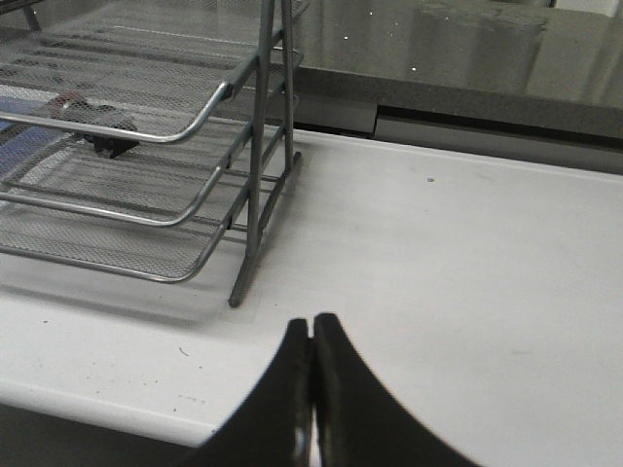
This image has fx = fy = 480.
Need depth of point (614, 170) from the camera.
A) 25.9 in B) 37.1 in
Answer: A
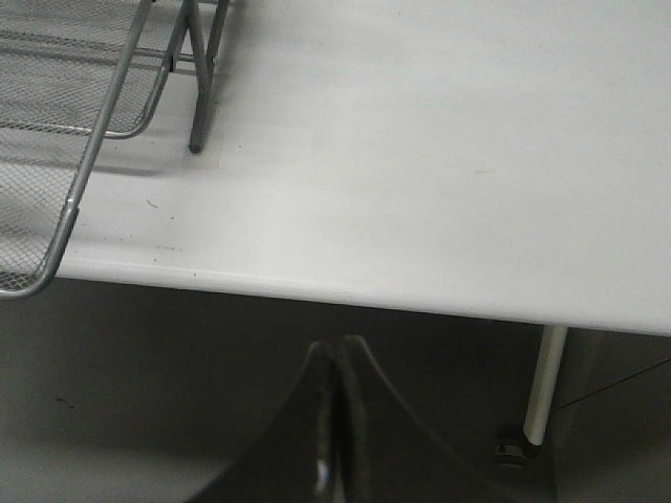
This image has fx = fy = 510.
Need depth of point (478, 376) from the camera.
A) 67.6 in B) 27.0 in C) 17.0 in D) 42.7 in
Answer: D
